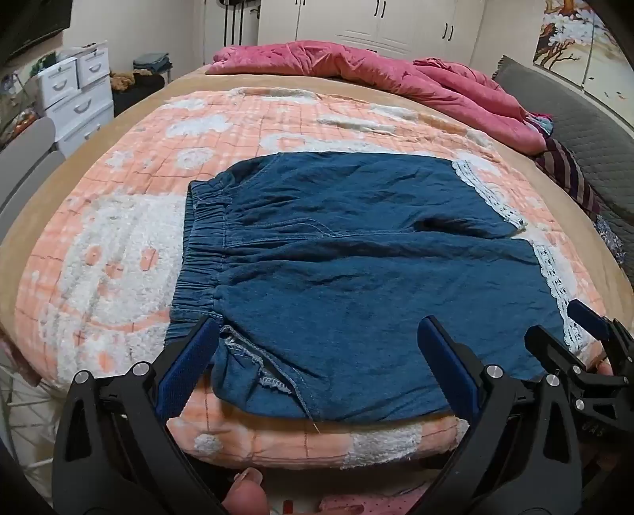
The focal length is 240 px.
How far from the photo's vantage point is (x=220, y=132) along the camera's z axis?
0.372 meters

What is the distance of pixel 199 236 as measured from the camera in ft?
0.667

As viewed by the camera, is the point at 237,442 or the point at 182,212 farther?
the point at 182,212

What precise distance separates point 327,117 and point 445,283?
1.396ft

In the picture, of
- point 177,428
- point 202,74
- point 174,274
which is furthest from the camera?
point 202,74

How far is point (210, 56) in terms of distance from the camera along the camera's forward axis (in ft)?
6.279

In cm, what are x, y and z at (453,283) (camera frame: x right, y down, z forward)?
(14.2, 3.2, 22.6)

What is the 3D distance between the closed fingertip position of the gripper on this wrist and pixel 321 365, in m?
0.043

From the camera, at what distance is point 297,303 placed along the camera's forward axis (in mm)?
185

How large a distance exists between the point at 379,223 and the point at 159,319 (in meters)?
0.236

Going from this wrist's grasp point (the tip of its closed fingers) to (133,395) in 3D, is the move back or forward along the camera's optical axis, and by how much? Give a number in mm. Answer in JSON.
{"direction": "back", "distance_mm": 84}

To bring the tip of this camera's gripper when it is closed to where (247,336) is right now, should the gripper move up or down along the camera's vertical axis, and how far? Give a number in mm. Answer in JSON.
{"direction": "down", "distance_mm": 23}

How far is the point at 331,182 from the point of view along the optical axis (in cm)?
30.5

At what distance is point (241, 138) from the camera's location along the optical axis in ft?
1.197

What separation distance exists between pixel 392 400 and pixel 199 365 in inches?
5.22

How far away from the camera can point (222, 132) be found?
37.3 centimetres

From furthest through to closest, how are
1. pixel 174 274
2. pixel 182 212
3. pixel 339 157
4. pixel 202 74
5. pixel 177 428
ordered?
pixel 202 74 → pixel 339 157 → pixel 182 212 → pixel 174 274 → pixel 177 428

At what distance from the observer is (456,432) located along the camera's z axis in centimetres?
14.5

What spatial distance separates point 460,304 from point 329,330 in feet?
0.456

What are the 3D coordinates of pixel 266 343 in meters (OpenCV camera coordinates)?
(-0.034, 0.060, 0.152)

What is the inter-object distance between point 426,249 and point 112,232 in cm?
35.4

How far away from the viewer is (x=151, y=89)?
1.069 metres

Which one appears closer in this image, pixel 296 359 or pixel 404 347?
pixel 296 359

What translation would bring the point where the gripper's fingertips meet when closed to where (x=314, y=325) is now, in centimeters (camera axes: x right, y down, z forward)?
(-0.2, 1.8, 4.1)

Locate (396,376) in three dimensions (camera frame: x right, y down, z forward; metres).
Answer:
(0.059, 0.091, 0.156)

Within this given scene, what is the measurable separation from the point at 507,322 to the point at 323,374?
0.208 meters

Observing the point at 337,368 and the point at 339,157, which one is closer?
the point at 337,368
